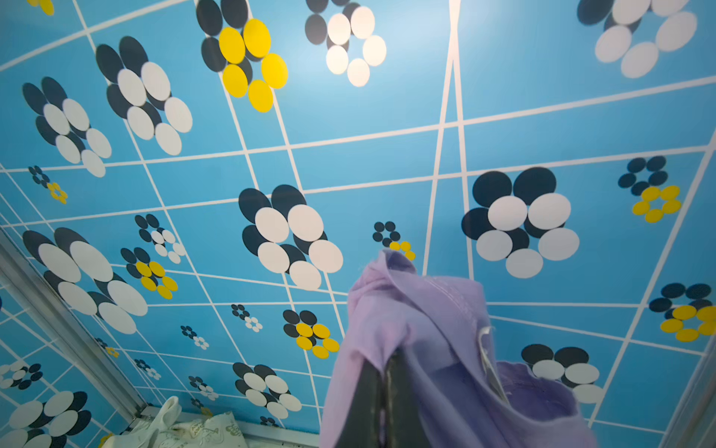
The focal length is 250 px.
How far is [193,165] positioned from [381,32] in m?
0.307

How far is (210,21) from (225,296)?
1.313ft

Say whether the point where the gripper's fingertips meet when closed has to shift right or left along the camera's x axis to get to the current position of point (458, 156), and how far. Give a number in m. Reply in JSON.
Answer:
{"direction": "right", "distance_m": 0.090}

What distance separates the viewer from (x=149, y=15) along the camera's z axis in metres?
0.288

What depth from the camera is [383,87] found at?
266 millimetres

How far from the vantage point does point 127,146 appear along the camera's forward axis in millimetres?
367

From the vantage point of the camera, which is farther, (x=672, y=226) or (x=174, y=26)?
(x=174, y=26)

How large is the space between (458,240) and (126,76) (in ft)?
1.548

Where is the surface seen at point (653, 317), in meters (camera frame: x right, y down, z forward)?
(0.335, 0.115, 0.303)

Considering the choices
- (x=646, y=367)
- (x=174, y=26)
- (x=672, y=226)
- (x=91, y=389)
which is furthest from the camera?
(x=91, y=389)

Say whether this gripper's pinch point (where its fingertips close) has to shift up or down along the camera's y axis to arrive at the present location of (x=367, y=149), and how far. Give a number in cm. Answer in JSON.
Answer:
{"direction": "up", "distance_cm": 12.6}

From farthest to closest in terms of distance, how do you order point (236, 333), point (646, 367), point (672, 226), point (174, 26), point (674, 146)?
point (236, 333) > point (646, 367) > point (174, 26) > point (672, 226) > point (674, 146)

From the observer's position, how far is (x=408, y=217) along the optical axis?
321 millimetres

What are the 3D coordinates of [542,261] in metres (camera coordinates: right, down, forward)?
(0.200, 0.051, 0.305)

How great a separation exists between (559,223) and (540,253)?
0.041m

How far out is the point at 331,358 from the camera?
47.4 cm

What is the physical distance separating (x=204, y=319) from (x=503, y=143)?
23.70 inches

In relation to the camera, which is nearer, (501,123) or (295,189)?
(501,123)

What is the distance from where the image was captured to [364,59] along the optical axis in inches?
10.23

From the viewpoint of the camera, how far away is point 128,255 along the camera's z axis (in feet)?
1.531

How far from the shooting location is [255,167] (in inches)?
13.31

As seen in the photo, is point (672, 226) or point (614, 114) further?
point (672, 226)

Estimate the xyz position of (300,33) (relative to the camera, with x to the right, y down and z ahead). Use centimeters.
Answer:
(-8.2, -18.1, 26.3)

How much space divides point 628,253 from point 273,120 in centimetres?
43.6

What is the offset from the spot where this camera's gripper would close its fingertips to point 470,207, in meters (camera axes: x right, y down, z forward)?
(0.111, -0.061, 0.204)

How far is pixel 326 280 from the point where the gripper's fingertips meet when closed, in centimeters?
31.3

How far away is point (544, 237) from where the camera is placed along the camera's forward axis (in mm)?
294
